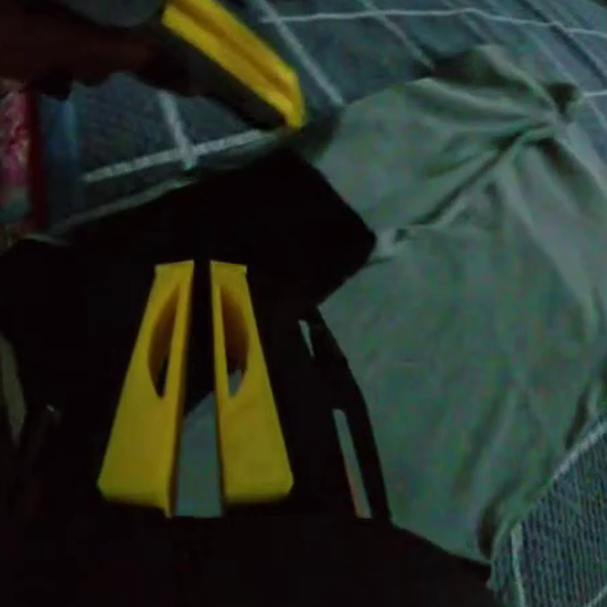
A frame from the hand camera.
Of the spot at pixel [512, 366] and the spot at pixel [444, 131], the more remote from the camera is the spot at pixel [444, 131].
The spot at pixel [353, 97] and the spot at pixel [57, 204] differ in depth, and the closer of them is the spot at pixel [57, 204].
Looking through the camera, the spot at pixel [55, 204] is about 31.0 cm away.
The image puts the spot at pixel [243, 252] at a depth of 31.9 cm.
